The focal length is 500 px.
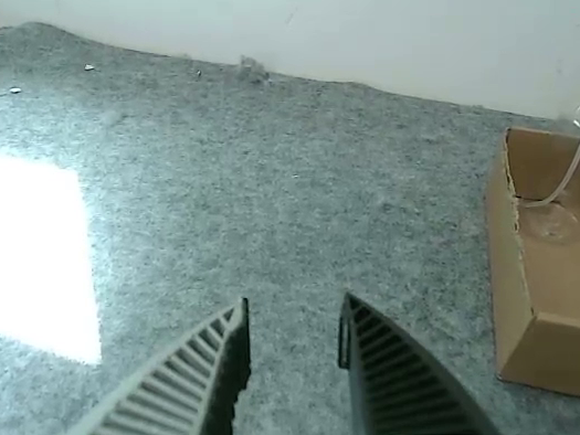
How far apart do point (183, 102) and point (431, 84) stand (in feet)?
0.834

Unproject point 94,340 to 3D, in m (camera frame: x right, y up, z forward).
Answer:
(-0.112, -0.071, 0.289)

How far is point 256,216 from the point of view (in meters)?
0.370

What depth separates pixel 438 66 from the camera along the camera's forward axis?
50.9cm

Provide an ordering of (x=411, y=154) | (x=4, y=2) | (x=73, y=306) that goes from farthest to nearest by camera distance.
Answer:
(x=4, y=2) → (x=411, y=154) → (x=73, y=306)

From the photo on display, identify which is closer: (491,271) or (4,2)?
(491,271)

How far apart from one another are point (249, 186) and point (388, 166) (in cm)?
11.8

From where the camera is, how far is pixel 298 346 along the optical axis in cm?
28.6

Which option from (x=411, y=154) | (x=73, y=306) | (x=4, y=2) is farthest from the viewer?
(x=4, y=2)

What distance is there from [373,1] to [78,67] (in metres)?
0.302

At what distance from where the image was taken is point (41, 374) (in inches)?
10.65

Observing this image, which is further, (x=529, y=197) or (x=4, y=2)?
(x=4, y=2)

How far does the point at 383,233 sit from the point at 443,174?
0.291ft

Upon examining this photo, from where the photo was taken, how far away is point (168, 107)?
18.59 inches

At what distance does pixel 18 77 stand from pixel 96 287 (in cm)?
30.4

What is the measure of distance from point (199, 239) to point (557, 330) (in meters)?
0.229

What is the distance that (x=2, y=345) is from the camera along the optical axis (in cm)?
28.6

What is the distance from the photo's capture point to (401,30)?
49.5 cm

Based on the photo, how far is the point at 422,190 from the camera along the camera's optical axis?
0.394 m

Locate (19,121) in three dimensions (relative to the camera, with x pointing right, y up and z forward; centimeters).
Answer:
(-24.2, 8.5, 45.7)

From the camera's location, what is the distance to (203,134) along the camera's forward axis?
1.455 ft

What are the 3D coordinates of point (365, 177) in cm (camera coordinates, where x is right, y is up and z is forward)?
(6.1, 3.3, 40.6)
